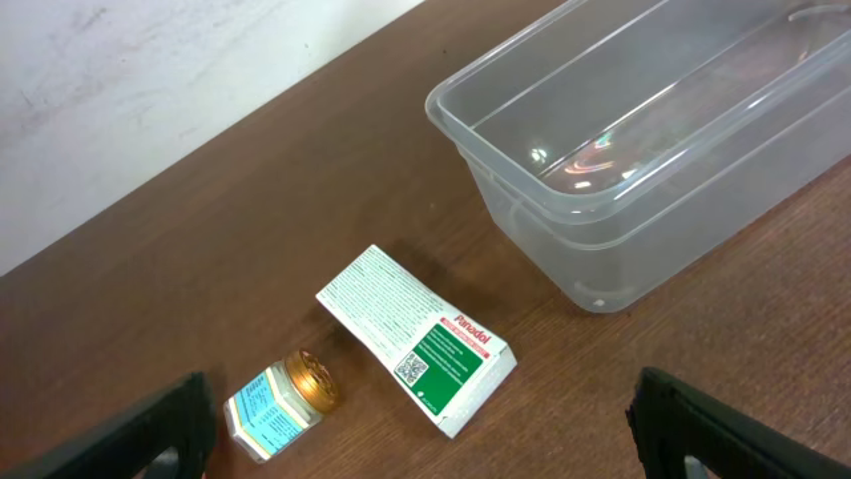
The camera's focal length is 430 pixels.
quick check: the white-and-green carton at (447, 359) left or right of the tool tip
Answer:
right
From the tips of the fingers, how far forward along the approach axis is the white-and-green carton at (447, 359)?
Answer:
9 cm
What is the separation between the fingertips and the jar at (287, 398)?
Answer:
15 cm
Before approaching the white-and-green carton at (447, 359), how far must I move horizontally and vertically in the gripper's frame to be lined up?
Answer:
right 1 cm, down 7 cm
